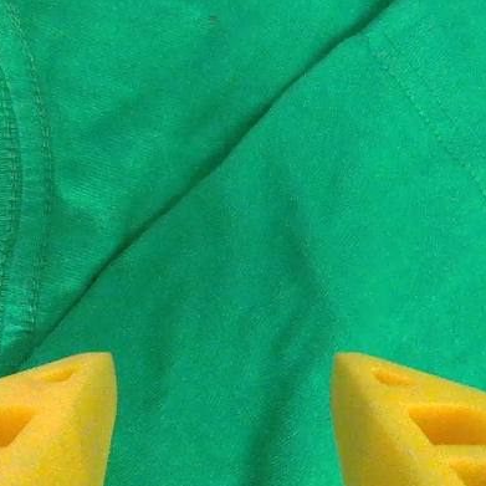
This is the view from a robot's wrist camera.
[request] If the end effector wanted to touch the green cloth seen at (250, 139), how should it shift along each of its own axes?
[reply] Right: 0.007 metres / up: 0.031 metres / forward: 0.050 metres.
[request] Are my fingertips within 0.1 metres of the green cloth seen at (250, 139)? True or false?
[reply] True.
